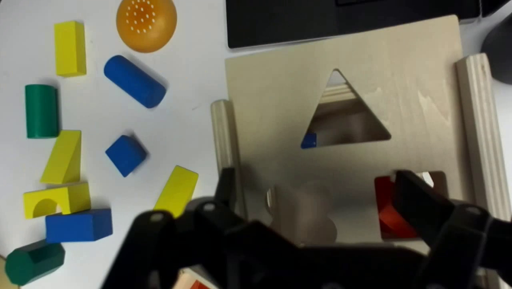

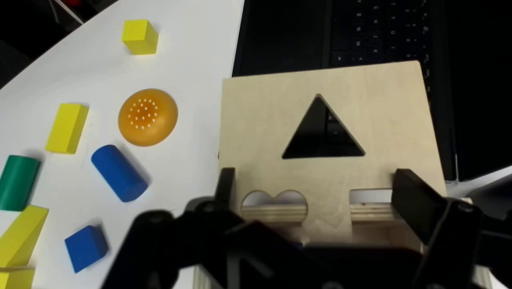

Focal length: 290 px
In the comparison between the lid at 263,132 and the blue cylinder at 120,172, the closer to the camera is the lid.
